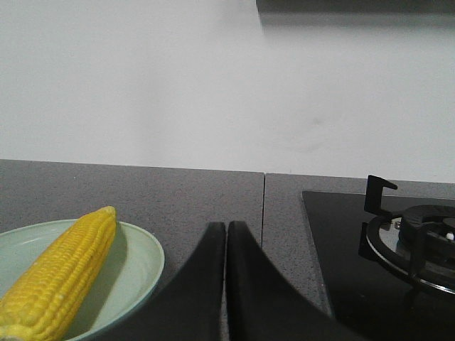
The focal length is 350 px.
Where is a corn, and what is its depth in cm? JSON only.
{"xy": [40, 305], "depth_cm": 23.2}
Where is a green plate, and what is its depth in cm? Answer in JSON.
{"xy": [131, 270], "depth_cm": 33.4}
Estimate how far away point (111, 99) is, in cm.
64.8
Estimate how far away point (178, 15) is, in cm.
59.9
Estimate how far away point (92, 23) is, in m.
0.612
